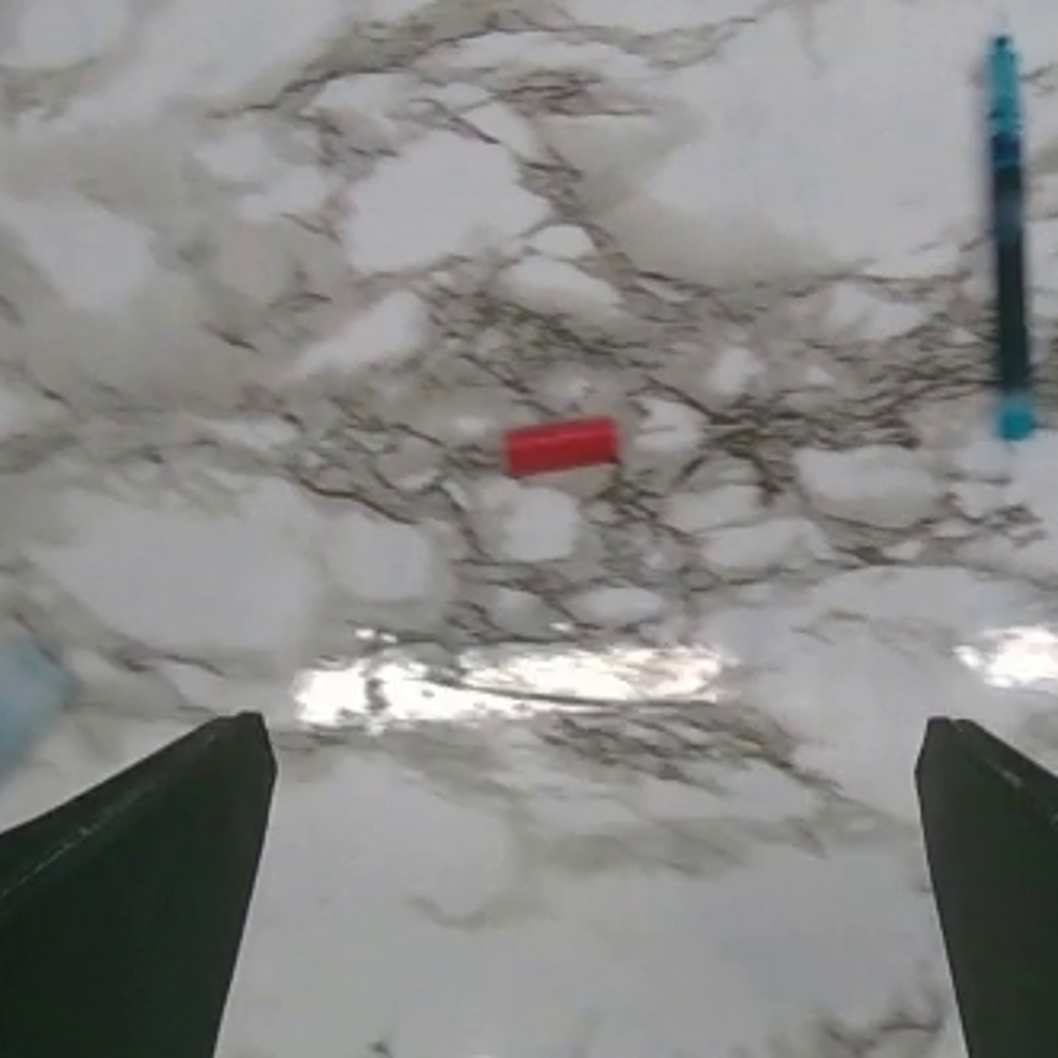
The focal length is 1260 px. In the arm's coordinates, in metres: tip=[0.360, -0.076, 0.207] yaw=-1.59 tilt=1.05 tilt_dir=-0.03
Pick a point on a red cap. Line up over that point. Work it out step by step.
Red cap: pixel (586, 442)
Where the gripper would land: (620, 786)
Gap right in the image ≈ -0.010 m
Gap up in the image ≈ 0.092 m
Image right, in the arm's axes = (cos(yaw), sin(yaw)) = (cos(-1.59), sin(-1.59)) = (-0.019, -1.000)
Image up, in the arm's axes = (-sin(yaw), cos(yaw)) = (1.000, -0.019)
Move = gap right × image right + gap up × image up = -0.010 × (-0.019, -1.000) + 0.092 × (1.000, -0.019) = (0.092, 0.008) m
New position = tip + move = (0.360, -0.076) + (0.092, 0.008) = (0.452, -0.068) m
Distance to move = √(0.092² + 0.008²) = 0.092 m
Lined up to begin with (within 0.02 m)? 0.092 ≥ 0.02, so no
